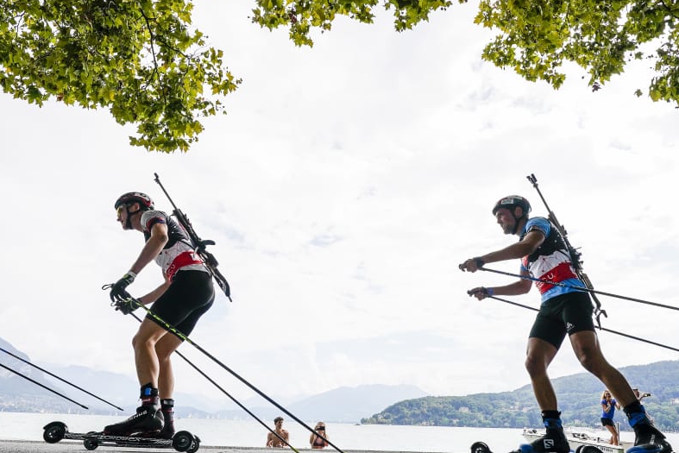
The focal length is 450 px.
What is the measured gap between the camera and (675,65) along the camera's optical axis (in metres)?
4.96

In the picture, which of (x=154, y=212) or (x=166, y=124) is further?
(x=166, y=124)

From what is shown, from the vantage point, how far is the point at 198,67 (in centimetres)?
579

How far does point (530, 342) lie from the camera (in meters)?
5.16

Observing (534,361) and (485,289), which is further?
(485,289)

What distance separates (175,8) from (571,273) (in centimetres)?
546

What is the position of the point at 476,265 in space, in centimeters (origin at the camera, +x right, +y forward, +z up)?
(149, 497, -45)

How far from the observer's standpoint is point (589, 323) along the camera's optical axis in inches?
182

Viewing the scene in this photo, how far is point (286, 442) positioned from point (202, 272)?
8.46ft

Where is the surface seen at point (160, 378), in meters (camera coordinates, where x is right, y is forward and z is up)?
(-1.97, 4.75, -1.68)

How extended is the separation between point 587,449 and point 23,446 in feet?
18.5

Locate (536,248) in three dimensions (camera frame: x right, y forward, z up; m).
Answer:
(2.18, 5.11, -0.28)

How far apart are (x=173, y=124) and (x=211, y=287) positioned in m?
2.17

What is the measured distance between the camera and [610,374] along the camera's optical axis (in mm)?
4256

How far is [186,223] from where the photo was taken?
574 cm

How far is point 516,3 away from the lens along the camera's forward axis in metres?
5.43

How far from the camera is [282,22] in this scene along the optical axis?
225 inches

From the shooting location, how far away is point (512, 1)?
17.9 ft

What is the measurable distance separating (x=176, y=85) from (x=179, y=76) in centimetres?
12

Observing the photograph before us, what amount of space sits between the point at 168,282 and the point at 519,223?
4340 mm
